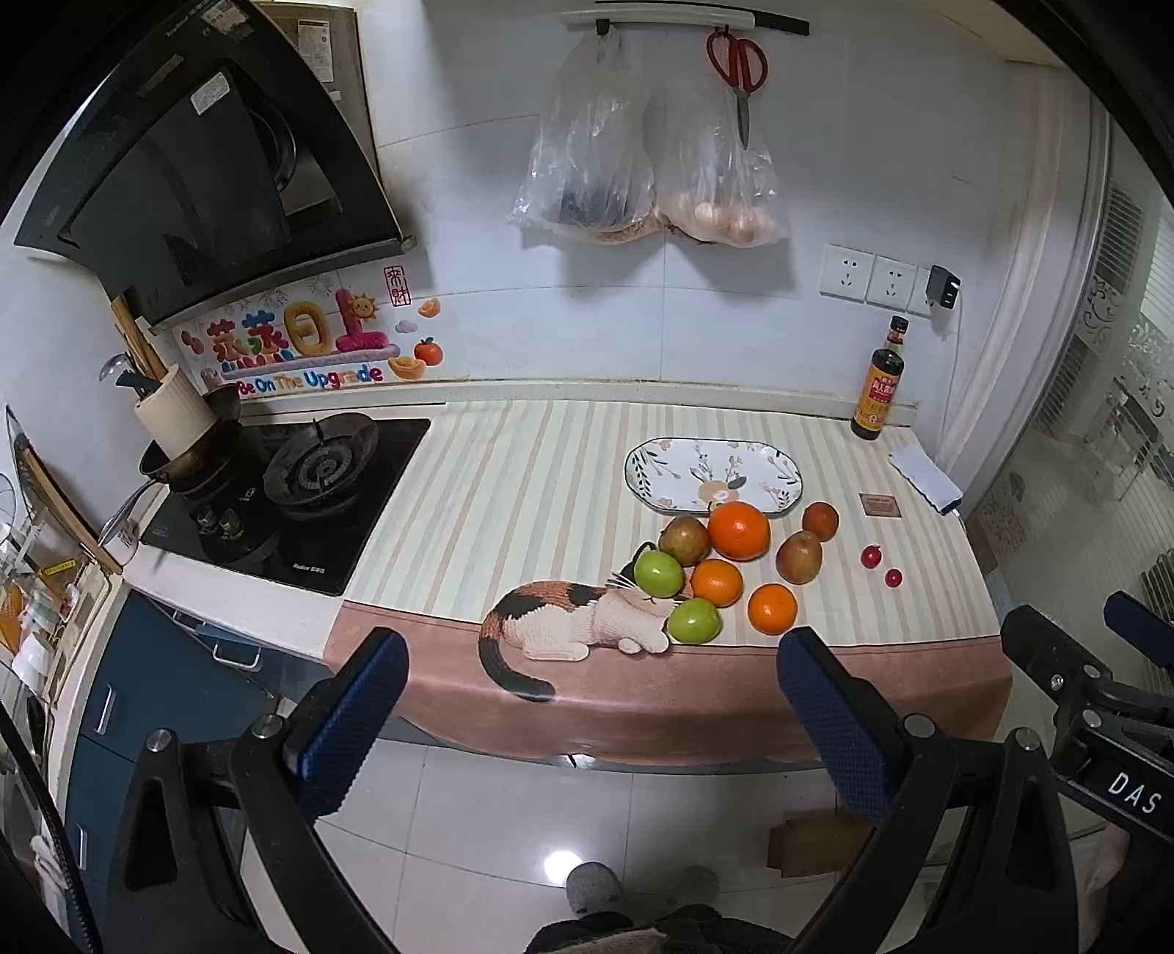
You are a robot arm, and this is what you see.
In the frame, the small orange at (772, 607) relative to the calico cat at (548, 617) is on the right.
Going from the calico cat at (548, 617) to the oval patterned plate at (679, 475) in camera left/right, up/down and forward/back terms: 8 inches to the right, 7 inches up and 6 inches forward.
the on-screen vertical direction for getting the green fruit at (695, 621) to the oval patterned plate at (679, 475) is up
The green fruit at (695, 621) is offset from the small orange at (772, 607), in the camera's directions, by 4 inches to the left, 0 inches down and 0 inches back.
